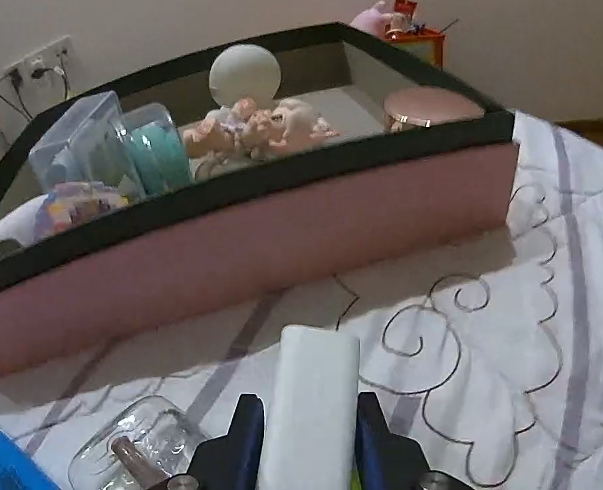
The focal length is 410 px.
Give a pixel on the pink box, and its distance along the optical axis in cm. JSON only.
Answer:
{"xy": [247, 256], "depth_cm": 15.5}

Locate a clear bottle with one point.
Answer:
[134,456]

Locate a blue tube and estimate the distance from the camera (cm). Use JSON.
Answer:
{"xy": [14, 476], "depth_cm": 9.7}

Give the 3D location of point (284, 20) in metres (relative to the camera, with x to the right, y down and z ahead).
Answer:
(-0.052, -0.692, 1.125)

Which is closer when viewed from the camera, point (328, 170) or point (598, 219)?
point (328, 170)

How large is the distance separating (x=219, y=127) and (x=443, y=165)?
108 mm

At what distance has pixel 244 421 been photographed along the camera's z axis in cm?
9.4

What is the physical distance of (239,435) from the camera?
0.088 meters

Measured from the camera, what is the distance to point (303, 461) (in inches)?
3.31

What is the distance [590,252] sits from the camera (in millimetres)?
156

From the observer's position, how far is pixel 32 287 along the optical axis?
0.136 metres

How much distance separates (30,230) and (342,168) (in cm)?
13.8

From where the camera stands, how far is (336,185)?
0.476 ft

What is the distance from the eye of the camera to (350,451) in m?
0.088

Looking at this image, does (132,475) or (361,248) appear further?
(361,248)

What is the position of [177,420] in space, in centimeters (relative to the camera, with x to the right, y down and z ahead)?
(-4.4, 6.0, 13.0)

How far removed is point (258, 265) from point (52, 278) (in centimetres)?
8.2

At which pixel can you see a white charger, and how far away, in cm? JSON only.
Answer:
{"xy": [314, 403], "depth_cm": 9.4}

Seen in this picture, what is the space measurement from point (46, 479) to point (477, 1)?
161.8 cm

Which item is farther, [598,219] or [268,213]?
[598,219]

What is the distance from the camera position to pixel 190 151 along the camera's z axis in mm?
208
